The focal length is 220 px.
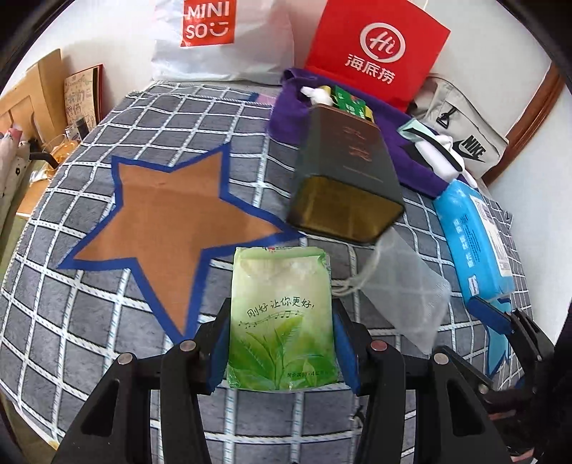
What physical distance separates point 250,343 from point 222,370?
2.0 cm

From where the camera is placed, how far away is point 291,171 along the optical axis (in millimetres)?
207

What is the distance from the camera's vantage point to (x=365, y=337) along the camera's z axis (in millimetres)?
84

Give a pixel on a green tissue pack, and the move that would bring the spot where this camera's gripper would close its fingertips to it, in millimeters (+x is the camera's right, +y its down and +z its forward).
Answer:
[281, 314], offset (0, -3, -30)

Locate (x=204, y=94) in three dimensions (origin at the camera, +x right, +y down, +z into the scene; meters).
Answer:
(-0.114, -0.226, 0.249)

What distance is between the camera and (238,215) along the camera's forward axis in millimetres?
170

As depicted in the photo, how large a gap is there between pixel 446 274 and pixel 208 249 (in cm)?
25.1

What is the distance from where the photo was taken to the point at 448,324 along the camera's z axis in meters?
0.171

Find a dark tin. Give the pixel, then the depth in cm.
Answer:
[346, 171], 13.5 cm

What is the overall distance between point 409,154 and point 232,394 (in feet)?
1.296

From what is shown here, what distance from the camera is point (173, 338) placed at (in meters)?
0.117

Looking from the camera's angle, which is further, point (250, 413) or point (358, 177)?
point (358, 177)

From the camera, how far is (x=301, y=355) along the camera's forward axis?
95 mm

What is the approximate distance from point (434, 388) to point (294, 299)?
0.245ft

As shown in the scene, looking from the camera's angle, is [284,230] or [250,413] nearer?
[250,413]

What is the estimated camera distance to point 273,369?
0.092 metres

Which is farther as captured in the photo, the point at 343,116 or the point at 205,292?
the point at 343,116

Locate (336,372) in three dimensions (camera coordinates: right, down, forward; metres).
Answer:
(0.026, 0.060, 0.092)

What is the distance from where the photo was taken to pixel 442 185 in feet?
0.768
